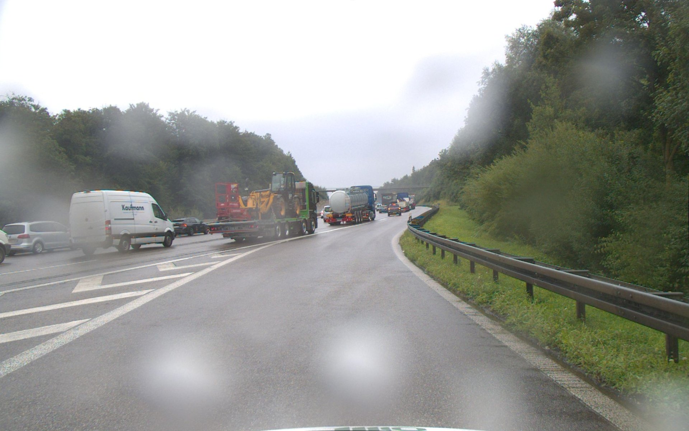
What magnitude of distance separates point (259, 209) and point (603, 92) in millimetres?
18985

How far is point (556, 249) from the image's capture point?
19880 mm

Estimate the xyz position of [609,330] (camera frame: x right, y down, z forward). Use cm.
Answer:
(284, 124, 634)

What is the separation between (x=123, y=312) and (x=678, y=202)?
1252 cm

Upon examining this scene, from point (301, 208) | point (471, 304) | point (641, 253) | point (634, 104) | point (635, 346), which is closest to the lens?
point (635, 346)

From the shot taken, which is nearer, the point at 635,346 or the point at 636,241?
the point at 635,346

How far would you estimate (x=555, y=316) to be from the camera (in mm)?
7301

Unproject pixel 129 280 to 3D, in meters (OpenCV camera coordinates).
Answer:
(-5.17, 1.53, 13.58)

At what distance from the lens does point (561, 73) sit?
17130 mm

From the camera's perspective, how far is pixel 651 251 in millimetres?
13323

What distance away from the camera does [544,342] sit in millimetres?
6798

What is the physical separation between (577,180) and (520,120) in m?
30.5

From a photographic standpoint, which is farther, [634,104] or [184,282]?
[634,104]

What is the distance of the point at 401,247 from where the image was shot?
24.1 m

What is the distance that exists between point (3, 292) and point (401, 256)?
11.7 meters

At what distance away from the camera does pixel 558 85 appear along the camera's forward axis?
18530mm

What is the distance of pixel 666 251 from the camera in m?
13.2

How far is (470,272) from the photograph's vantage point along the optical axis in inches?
532

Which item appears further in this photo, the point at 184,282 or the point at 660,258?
the point at 660,258

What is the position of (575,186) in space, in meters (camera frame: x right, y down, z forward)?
(6.65, -0.71, 17.13)

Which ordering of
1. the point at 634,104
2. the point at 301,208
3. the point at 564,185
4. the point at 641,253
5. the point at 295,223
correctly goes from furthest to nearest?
the point at 301,208
the point at 295,223
the point at 564,185
the point at 634,104
the point at 641,253

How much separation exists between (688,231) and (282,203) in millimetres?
22462

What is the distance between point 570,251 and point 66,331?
600 inches
